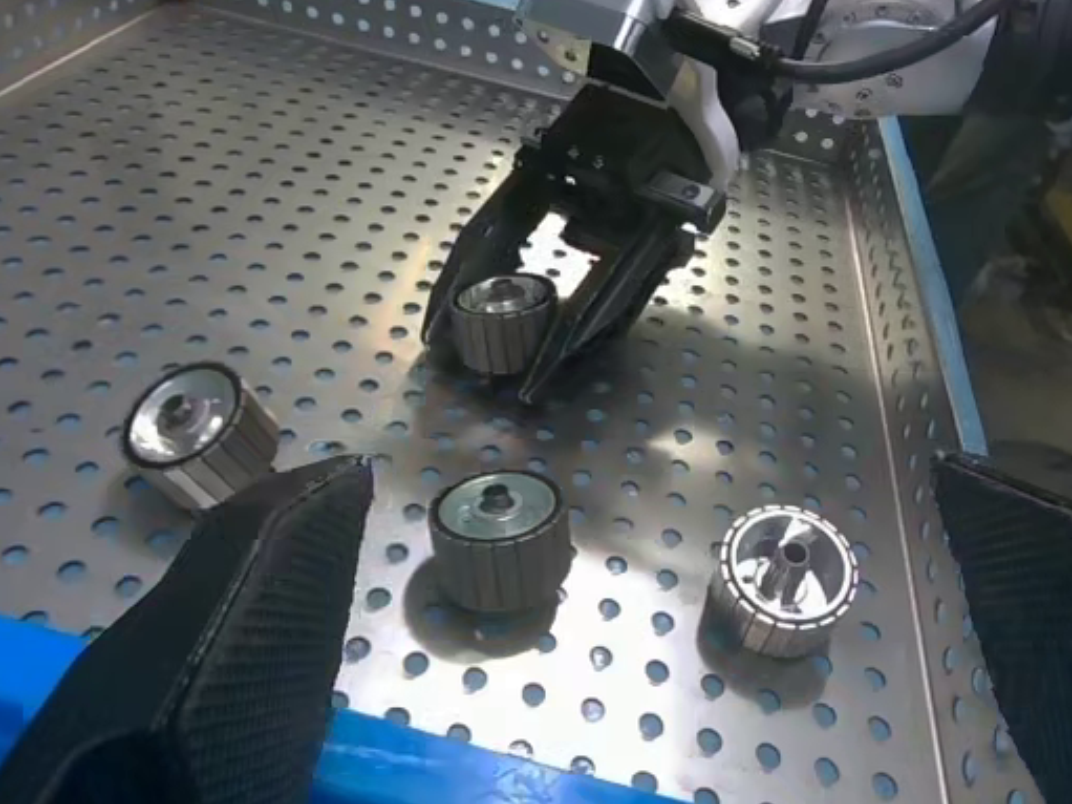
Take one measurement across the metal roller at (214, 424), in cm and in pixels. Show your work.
True size: about 3.3 cm
Edges: (149, 478), (252, 393)
Size in pixels = sqrt((252 - 149)^2 + (478 - 393)^2) = 134 px
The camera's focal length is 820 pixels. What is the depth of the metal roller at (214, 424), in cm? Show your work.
Distance from the camera = focal length * true size / size in pixels = 820 * 3.3 / 134 = 20.2 cm
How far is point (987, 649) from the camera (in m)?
0.091
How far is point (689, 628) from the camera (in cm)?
22.3
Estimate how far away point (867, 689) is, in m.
0.219
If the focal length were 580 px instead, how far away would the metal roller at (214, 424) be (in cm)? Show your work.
Distance from the camera = focal length * true size / size in pixels = 580 * 3.3 / 134 = 14.3 cm
